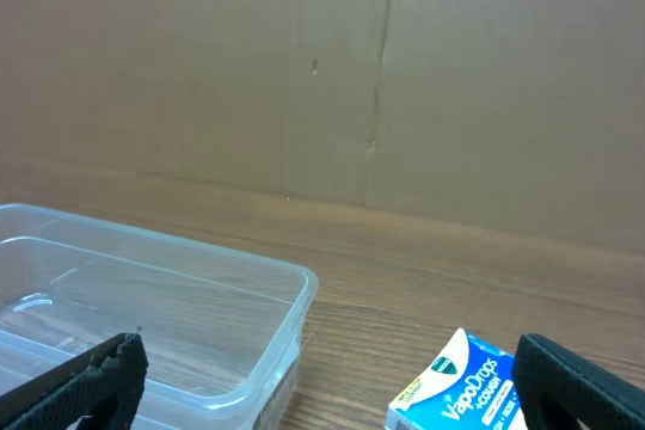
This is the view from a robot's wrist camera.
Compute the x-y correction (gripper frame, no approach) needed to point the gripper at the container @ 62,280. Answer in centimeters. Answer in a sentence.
The alignment correction needed for the container @ 62,280 in the end effector's frame is 26.0 cm to the left and 14.7 cm down.
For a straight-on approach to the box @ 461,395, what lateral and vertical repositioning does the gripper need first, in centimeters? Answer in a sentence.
Aiming the tool tip at the box @ 461,395 without moving forward requires 9.8 cm to the right and 16.2 cm down.
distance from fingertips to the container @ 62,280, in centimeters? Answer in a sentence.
The gap between the jaw tips and the container is about 38.6 cm.
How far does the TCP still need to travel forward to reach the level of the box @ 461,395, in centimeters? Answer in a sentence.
Along where the gripper points, the separation between its tips and the box @ 461,395 is 12.5 cm.
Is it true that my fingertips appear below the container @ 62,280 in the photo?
Yes.
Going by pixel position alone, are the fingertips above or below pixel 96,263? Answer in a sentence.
In the photo, the fingertips are below pixel 96,263.
